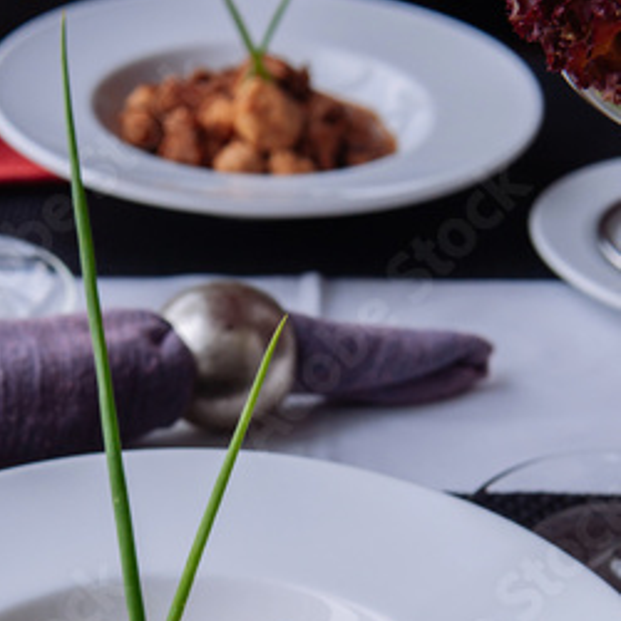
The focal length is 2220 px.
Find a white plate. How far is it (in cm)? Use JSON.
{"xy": [319, 33], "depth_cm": 105.3}
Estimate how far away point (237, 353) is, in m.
0.783
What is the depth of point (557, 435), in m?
0.803
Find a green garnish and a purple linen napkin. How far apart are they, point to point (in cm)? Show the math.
Green garnish: pixel (115, 455), depth ≈ 62.6 cm
Purple linen napkin: pixel (386, 361), depth ≈ 80.8 cm
Gap in the image plane ≈ 9.9 cm
Depth gap = 80.8 − 62.6 = 18.2 cm
Distance = √(gap in the image plane² + depth gap²) = √(9.9² + 18.2²) = 20.7 cm
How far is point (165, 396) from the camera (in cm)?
77.7
